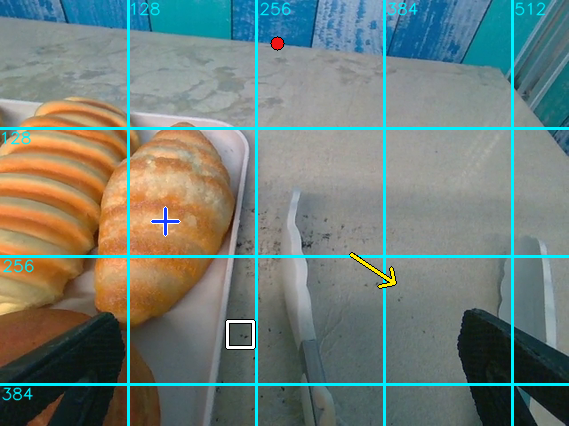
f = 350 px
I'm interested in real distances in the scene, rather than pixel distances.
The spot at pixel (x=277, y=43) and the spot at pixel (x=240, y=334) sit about 14.0 inches from each other.
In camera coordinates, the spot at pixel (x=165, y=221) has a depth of 6.6 inches.
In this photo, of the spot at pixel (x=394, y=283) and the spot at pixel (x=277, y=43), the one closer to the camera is the spot at pixel (x=394, y=283).
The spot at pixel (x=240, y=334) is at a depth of 6.8 inches.
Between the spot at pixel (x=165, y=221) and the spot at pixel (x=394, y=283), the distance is 5.2 inches.
